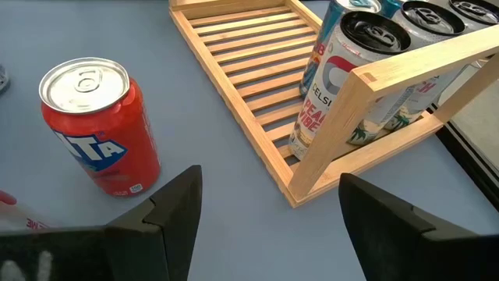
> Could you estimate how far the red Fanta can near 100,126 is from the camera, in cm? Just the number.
16.4
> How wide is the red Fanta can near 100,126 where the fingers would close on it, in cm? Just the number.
6.5
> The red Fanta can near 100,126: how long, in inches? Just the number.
5.0
